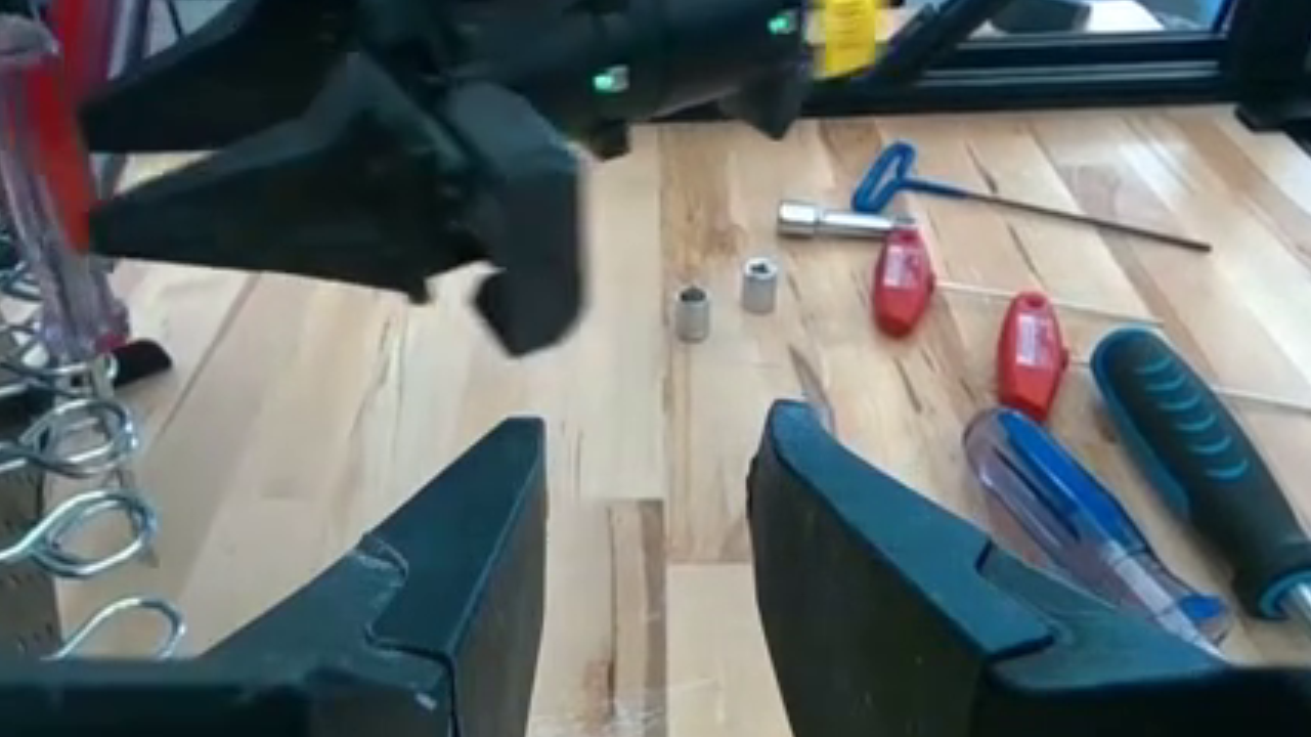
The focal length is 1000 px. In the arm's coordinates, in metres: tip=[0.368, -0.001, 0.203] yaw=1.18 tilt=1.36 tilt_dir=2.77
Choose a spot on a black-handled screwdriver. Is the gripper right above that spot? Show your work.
Black-handled screwdriver: pixel (1202, 459)
Where the gripper would land: below the picture
Offset right in the picture ≈ 0.193 m
Offset up in the picture ≈ 0.175 m
Picture right, in the arm's axes = (cos(yaw), sin(yaw)) = (cos(1.18), sin(1.18)) = (0.381, 0.925)
Picture up, in the arm's axes = (-sin(yaw), cos(yaw)) = (-0.925, 0.381)
Move = offset right · picture right + offset up · picture up = 0.193 · (0.381, 0.925) + 0.175 · (-0.925, 0.381) = (-0.088, 0.245) m
Target = tip + move = (0.368, -0.001) + (-0.088, 0.245) = (0.280, 0.244) m
Distance to move = √((-0.088)² + 0.245²) = 0.260 m
Lined up (within 0.02 m)? 0.260 ≥ 0.02, so no
